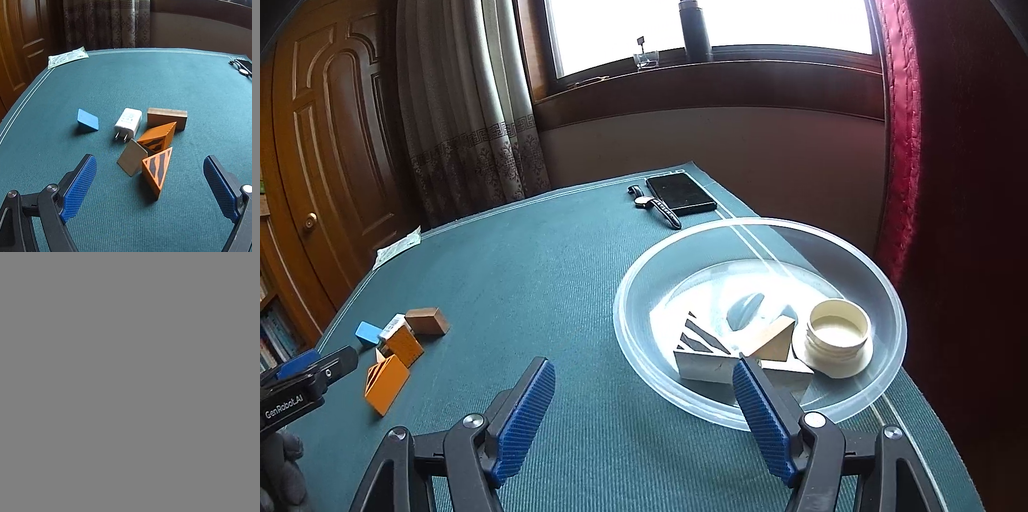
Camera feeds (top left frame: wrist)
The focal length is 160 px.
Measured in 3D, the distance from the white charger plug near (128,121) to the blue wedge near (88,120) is 6.5 centimeters.
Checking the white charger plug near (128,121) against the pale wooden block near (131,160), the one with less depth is the pale wooden block.
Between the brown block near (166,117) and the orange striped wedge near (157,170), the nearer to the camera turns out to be the orange striped wedge.
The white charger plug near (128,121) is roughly 3.2 centimeters across.
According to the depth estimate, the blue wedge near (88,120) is 22.8 centimeters from the camera.
